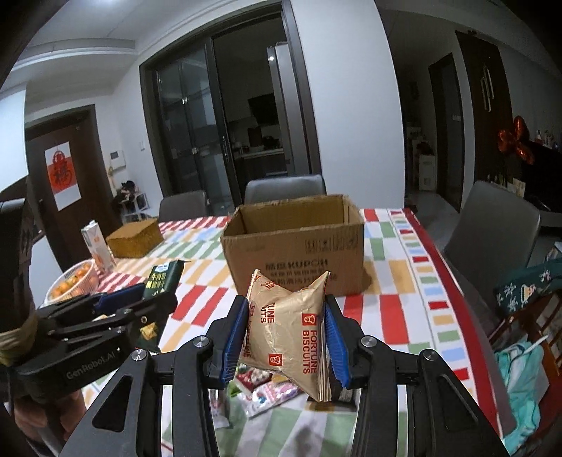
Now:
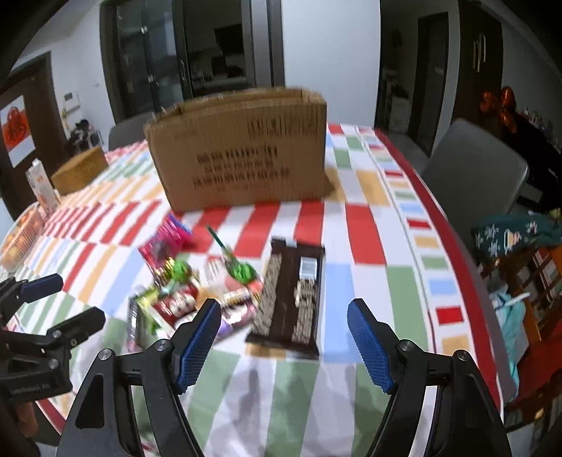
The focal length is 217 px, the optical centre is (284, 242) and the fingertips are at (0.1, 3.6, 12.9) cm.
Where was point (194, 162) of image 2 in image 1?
[262, 268]
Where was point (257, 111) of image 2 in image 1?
[313, 234]
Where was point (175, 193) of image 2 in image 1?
[245, 288]
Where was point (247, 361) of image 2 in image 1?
[306, 414]
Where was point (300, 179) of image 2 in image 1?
[345, 281]
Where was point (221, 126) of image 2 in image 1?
[285, 244]
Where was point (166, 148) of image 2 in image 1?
[239, 256]
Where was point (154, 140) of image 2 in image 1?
[229, 247]
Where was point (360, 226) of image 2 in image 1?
[390, 314]
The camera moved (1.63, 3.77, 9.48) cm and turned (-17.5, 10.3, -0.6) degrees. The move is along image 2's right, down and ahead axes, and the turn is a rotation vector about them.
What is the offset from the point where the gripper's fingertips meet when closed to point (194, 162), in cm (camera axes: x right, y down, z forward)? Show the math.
Same point in image 1: (262, 268)
Lens distortion: too large to triangulate
Depth by eye: about 25.0 cm
Right of the camera: about -11.6 cm
Down from the camera: about -10.4 cm
Offset = (right, down, depth) - fingertips = (-11.6, -10.4, 25.0) - (0.1, 3.6, 12.9) = (-11.7, -14.0, 12.1) cm
Between the fingers? no
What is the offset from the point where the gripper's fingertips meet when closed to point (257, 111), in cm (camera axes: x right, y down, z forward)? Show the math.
Same point in image 1: (313, 234)
Lens distortion: too large to triangulate
Depth by eye: about 21.1 cm
Right of the camera: about -3.0 cm
Down from the camera: about -14.7 cm
Offset = (right, down, depth) - fingertips = (-3.0, -14.7, 21.1) - (0.1, 3.6, 12.9) = (-3.1, -18.3, 8.2) cm
Between the fingers? no
